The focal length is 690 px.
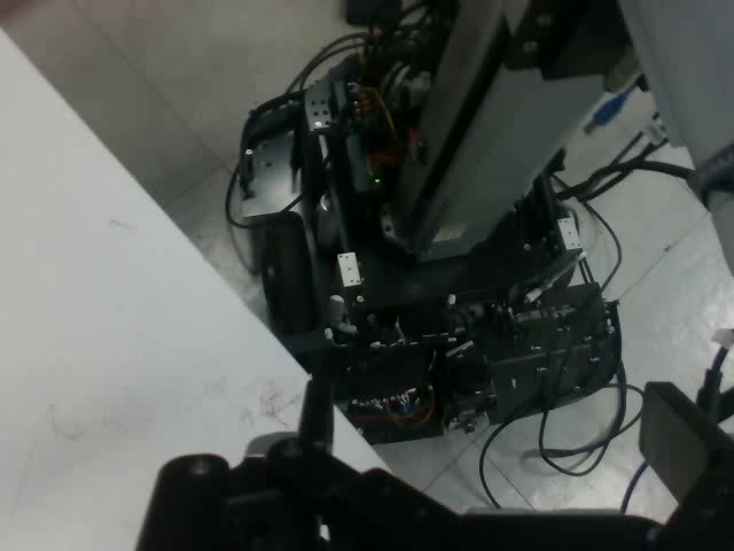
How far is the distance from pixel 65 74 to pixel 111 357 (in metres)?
0.87

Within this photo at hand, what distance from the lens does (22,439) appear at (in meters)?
0.47

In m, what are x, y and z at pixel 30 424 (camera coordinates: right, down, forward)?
(-0.230, 0.102, 0.478)

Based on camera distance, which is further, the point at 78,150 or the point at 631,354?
the point at 631,354

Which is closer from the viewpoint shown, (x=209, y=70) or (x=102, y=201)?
(x=102, y=201)

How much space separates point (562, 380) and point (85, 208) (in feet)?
2.70

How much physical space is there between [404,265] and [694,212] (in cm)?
82.4

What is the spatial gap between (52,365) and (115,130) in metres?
0.78

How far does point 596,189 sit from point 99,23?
963 mm

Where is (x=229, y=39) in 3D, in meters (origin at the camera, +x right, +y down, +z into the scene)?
(-0.246, -0.421, 1.248)

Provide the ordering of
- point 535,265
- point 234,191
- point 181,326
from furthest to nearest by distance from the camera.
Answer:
point 234,191
point 535,265
point 181,326

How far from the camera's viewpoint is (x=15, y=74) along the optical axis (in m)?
0.55

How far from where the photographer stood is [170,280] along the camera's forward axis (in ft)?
1.71

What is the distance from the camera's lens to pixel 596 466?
4.092ft

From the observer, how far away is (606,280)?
4.341 feet

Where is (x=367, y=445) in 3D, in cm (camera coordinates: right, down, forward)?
(0.0, 12.4, 50.3)

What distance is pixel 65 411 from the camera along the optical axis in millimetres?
484

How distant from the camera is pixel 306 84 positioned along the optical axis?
123.1cm

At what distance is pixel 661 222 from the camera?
1380mm

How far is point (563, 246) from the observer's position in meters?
0.85

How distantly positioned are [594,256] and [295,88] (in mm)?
644

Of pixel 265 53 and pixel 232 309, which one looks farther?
pixel 265 53

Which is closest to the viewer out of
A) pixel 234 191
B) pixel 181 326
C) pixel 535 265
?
pixel 181 326
